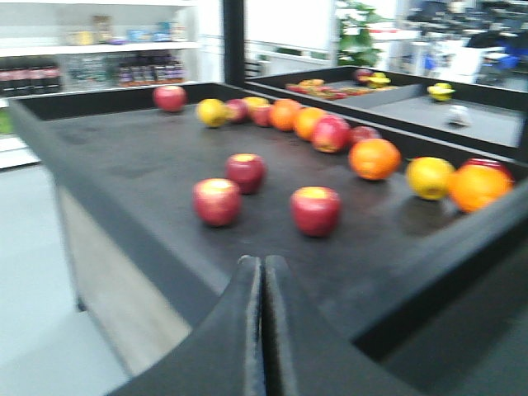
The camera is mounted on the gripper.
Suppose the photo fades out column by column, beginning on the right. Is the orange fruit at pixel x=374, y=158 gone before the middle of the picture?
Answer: yes
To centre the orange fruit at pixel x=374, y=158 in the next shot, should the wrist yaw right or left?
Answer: right
